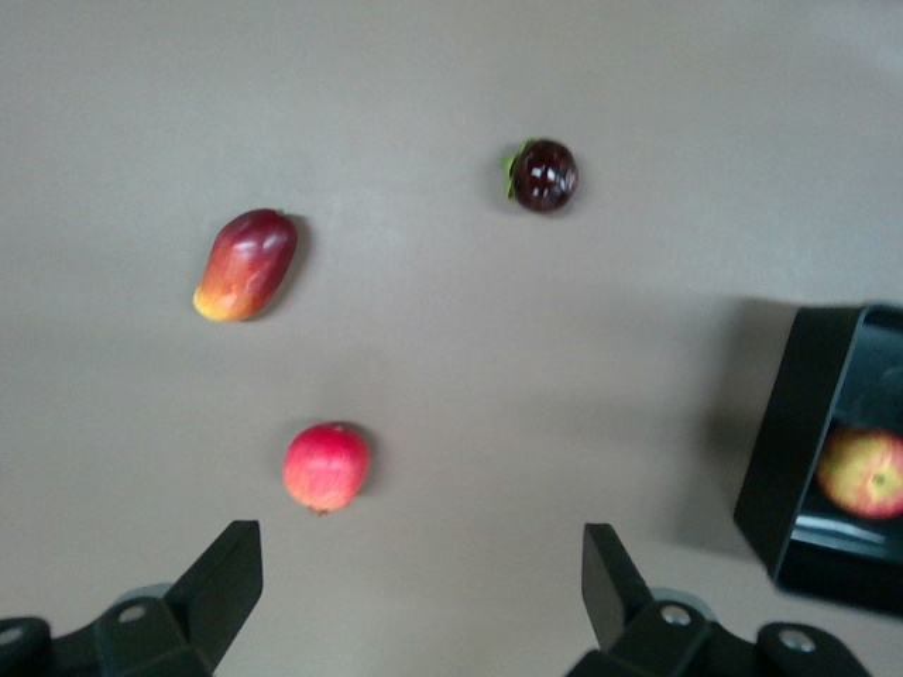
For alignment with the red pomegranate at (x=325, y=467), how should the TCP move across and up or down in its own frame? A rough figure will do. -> 11 centimeters left; 8 centimeters down.
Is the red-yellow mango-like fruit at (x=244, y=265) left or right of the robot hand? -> Left.
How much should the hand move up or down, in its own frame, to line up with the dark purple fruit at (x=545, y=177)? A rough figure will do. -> 17 centimeters up.
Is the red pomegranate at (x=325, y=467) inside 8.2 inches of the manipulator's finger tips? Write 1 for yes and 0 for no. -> 0
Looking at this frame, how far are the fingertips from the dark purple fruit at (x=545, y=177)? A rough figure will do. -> About 36 centimeters.
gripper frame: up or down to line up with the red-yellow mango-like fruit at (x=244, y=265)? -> Up.
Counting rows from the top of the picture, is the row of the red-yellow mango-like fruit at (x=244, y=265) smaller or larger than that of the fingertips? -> Smaller.
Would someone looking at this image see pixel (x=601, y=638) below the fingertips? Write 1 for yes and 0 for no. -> 1.
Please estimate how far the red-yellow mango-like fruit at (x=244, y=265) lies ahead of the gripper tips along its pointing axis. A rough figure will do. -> About 33 centimeters.
